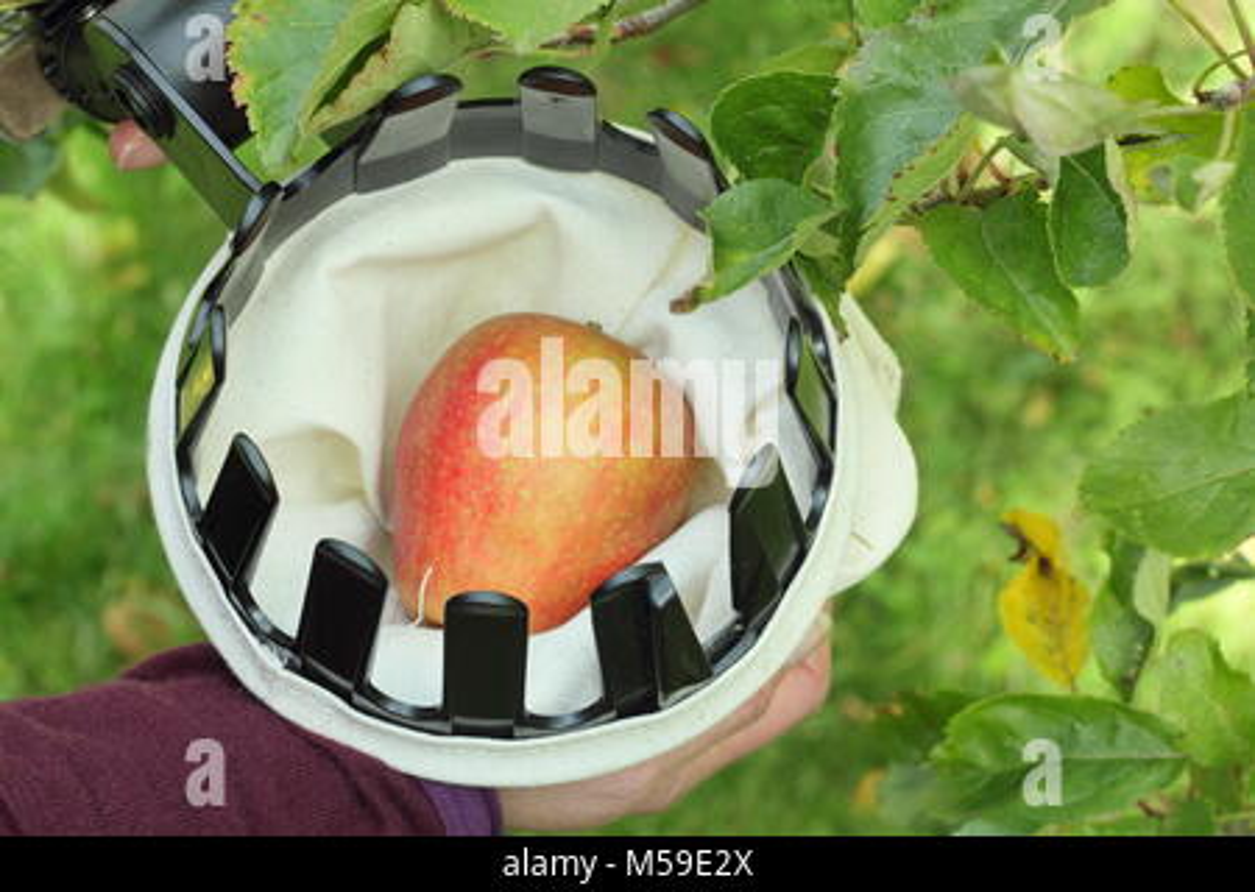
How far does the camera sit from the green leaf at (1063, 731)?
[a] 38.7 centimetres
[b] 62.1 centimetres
b

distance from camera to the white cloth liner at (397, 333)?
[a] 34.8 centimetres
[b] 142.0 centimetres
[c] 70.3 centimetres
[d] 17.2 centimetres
c

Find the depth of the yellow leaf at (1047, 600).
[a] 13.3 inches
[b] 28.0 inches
b

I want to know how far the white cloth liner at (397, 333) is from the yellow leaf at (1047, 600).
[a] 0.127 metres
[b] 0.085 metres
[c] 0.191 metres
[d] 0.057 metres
c

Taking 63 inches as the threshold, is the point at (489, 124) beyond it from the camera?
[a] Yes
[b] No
b

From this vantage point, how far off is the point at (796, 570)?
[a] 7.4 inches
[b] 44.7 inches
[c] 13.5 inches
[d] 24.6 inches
d

